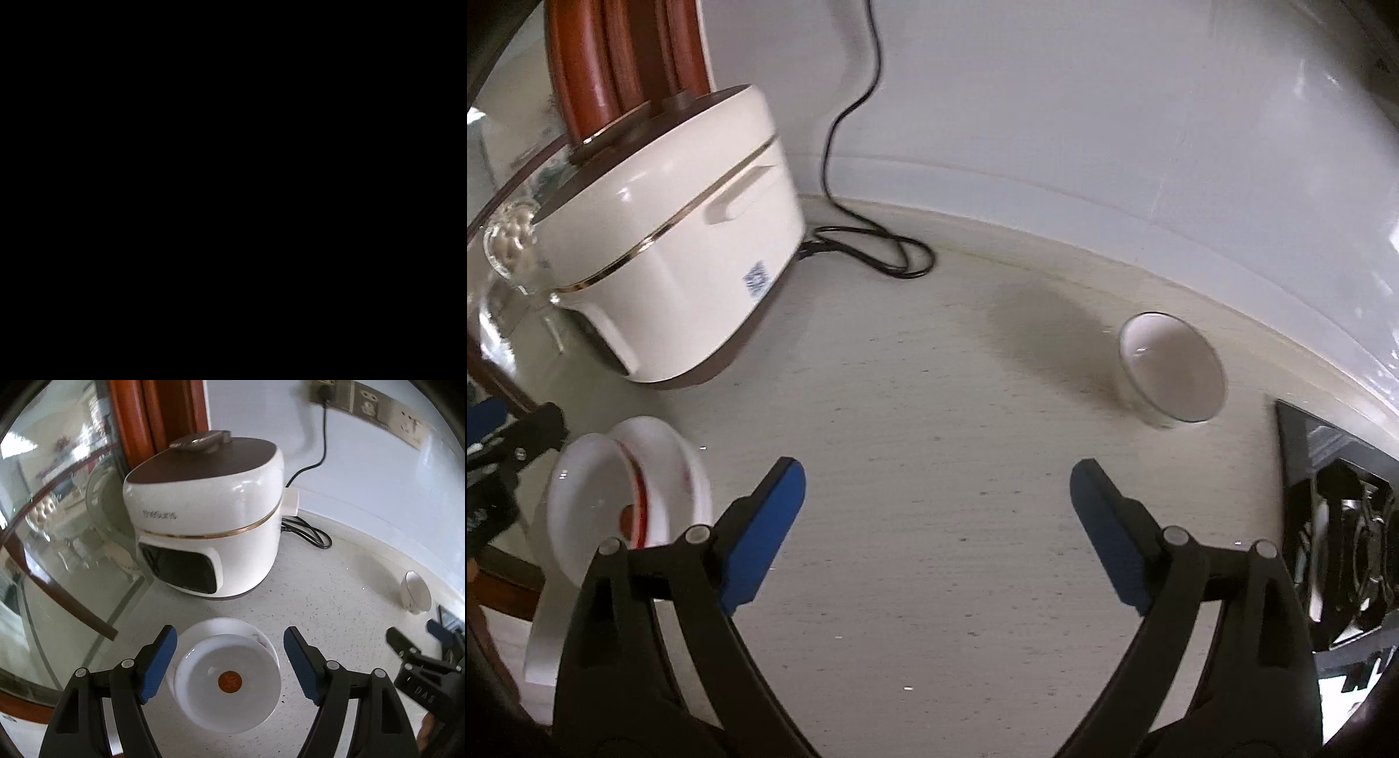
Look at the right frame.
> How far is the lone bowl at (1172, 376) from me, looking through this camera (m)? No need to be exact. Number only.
0.29
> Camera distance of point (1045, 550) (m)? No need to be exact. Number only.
0.23
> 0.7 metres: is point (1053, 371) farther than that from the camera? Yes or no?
No
